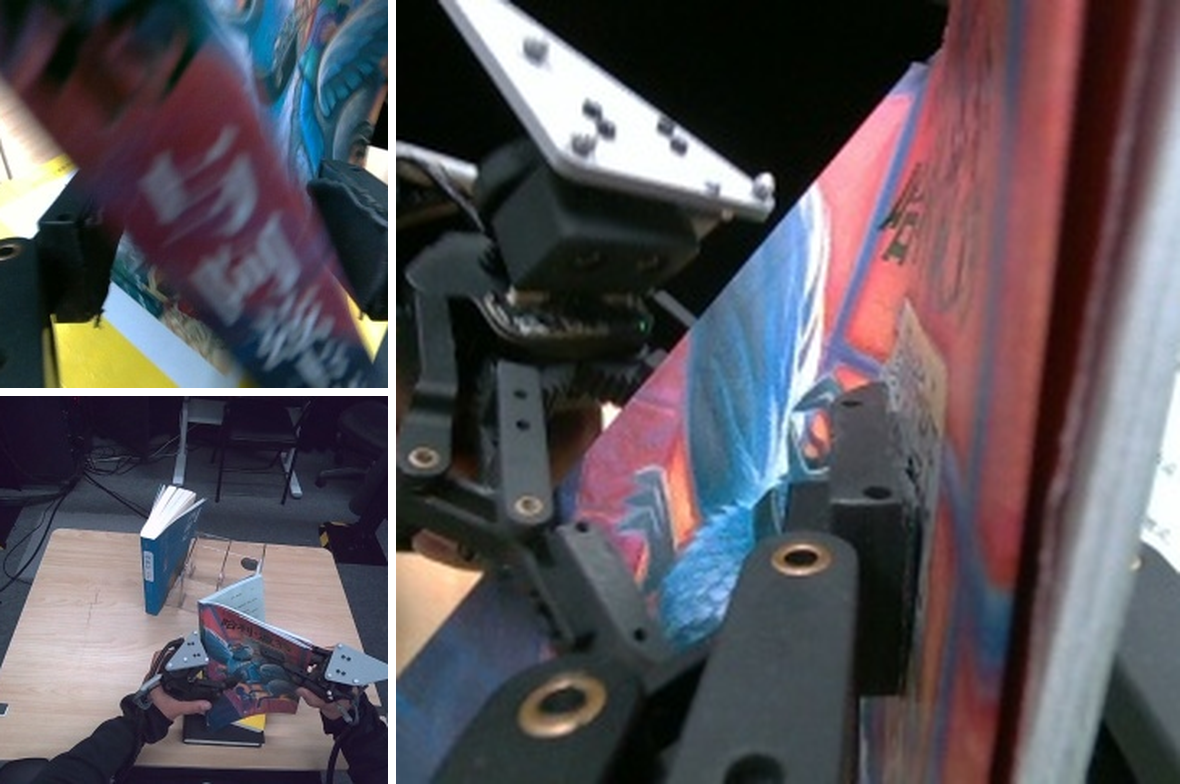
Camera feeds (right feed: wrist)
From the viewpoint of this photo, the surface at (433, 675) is 7.2 inches away.
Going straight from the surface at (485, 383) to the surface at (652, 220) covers 2.3 inches.
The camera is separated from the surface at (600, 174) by 6.3 inches.
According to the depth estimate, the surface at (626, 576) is 6.3 inches from the camera.
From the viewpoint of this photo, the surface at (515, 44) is 6.7 inches away.
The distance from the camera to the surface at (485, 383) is 7.2 inches.
